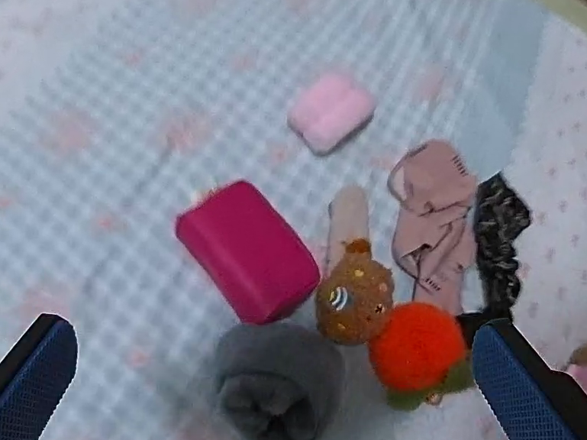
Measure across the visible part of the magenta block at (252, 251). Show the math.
Physical size: about 6.6 cm
Edges: (212, 282), (288, 224)
Apparent size = sqrt((288 - 212)^2 + (282 - 224)^2) = 96 px
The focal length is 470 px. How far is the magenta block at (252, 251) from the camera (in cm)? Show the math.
Distance from the camera = focal length * physical size / apparent size = 470 * 6.6 / 96 = 32.3 cm
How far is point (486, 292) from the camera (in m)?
0.366
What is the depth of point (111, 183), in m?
0.365
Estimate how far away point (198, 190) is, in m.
0.374
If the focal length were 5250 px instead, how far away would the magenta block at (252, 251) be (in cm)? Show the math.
Distance from the camera = focal length * physical size / apparent size = 5250 * 6.6 / 96 = 360.9 cm
